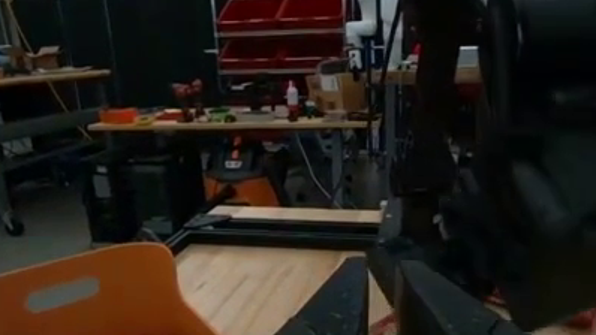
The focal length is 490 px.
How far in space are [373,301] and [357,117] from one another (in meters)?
2.318

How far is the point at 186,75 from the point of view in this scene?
4447mm

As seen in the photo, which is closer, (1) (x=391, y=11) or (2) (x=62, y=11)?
(1) (x=391, y=11)

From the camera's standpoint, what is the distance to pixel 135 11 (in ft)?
14.937

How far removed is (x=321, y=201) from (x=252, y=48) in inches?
50.46

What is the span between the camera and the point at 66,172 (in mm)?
3892

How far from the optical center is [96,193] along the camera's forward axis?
10.081 ft

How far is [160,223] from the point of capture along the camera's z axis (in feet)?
9.597

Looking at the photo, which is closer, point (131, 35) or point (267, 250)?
point (267, 250)

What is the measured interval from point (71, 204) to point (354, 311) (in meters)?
4.130

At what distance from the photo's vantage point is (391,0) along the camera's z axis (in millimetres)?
2500

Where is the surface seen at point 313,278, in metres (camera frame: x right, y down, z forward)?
(0.022, 0.152, 0.654)

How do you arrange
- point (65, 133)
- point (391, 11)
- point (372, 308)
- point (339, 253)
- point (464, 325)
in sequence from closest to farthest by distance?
point (464, 325)
point (372, 308)
point (339, 253)
point (391, 11)
point (65, 133)

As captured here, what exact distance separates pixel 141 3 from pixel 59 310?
178.43 inches

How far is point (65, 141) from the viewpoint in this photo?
3.861 m

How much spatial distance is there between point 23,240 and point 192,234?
9.237 feet

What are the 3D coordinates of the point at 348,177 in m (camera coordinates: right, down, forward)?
(0.341, 0.068, 3.233)

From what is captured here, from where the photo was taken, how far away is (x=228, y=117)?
3104mm

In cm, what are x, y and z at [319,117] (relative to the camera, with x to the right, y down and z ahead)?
(13.7, -29.9, 295.1)

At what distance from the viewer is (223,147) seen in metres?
3.120

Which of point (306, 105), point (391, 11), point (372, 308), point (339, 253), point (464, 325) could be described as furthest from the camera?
point (306, 105)

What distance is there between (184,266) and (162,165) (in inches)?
89.25

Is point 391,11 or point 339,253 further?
point 391,11
